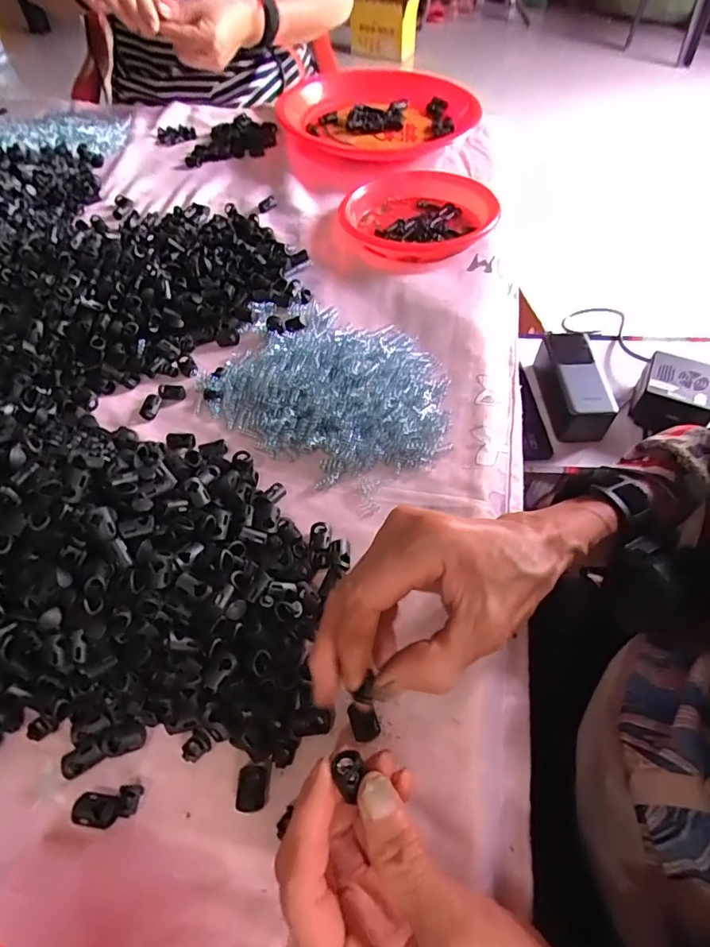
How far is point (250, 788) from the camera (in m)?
0.247
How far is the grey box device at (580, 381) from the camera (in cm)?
58.9
